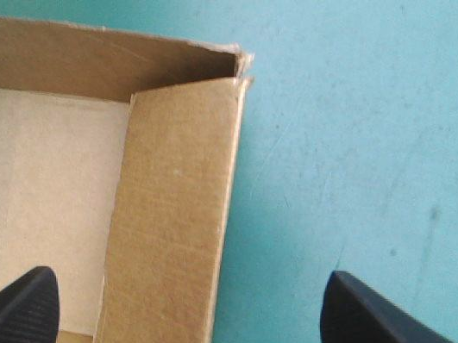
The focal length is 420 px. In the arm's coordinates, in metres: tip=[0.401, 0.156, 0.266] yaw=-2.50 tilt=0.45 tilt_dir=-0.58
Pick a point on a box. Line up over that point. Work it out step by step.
Box: pixel (82, 142)
Spot straight below the gripper: (214, 266)
Gap right in the picture: about -0.109 m
Gap up in the picture: about 0.075 m
Picture right, in the arm's axes = (cos(yaw), sin(yaw)) = (cos(-2.50), sin(-2.50)) = (-0.801, -0.598)
Picture up, in the arm's axes = (-sin(yaw), cos(yaw)) = (0.598, -0.801)
Move = gap right * picture right + gap up * picture up = -0.109 * (-0.801, -0.598) + 0.075 * (0.598, -0.801) = (0.132, 0.005) m
New position = tip + move = (0.401, 0.156) + (0.132, 0.005) = (0.533, 0.161) m
Distance to move = sqrt(0.132^2 + 0.005^2) = 0.132 m
Already lined up (within 0.02 m)? 0.132 >= 0.02, so no
